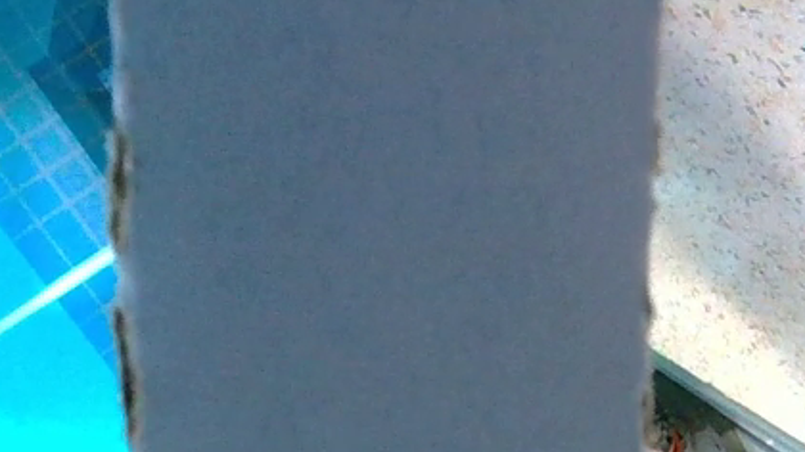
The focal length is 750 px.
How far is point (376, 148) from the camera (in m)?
0.049
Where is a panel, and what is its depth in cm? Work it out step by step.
Pixel: (380, 173)
Edges: (114, 191), (650, 191)
Size in pixels = 650 - 114 = 536 px
Physical size ~ 3.6 cm
Distance = focal length * physical size / size in pixels = 750 * 3.6 / 536 = 5.0 cm
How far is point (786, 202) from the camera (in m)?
0.232
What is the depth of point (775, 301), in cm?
28.0
